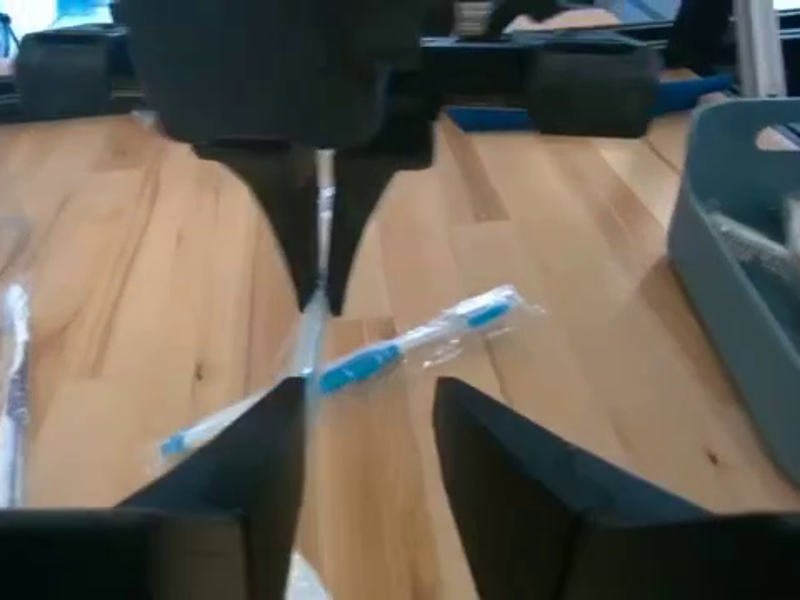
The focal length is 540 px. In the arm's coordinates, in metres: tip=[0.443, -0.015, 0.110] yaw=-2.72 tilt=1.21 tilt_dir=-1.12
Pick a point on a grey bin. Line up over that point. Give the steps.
Grey bin: pixel (739, 177)
Where the gripper would land: below the picture
Offset right in the picture ≈ 0.212 m
Offset up in the picture ≈ 0.201 m
Picture right, in the arm's axes = (cos(yaw), sin(yaw)) = (cos(-2.72), sin(-2.72)) = (-0.912, -0.409)
Picture up, in the arm's axes = (-sin(yaw), cos(yaw)) = (0.409, -0.912)
Move = offset right * picture right + offset up * picture up = 0.212 * (-0.912, -0.409) + 0.201 * (0.409, -0.912) = (-0.111, -0.270) m
Target = tip + move = (0.443, -0.015) + (-0.111, -0.270) = (0.332, -0.285) m
Distance to move = sqrt((-0.111)^2 + (-0.270)^2) = 0.292 m
Lined up before the move (within 0.02 m)? 0.292 >= 0.02, so no
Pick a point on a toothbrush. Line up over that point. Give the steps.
Toothbrush: pixel (472, 317)
Where the gripper would land: below the picture
Offset right in the picture ≈ 0.053 m
Offset up in the picture ≈ 0.133 m
Picture right, in the arm's axes = (cos(yaw), sin(yaw)) = (cos(-2.72), sin(-2.72)) = (-0.912, -0.409)
Picture up, in the arm's axes = (-sin(yaw), cos(yaw)) = (0.409, -0.912)
Move = offset right * picture right + offset up * picture up = 0.053 * (-0.912, -0.409) + 0.133 * (0.409, -0.912) = (0.006, -0.143) m
Target = tip + move = (0.443, -0.015) + (0.006, -0.143) = (0.449, -0.158) m
Distance to move = sqrt(0.006^2 + (-0.143)^2) = 0.143 m
Lined up before the move (within 0.02 m)? 0.143 >= 0.02, so no
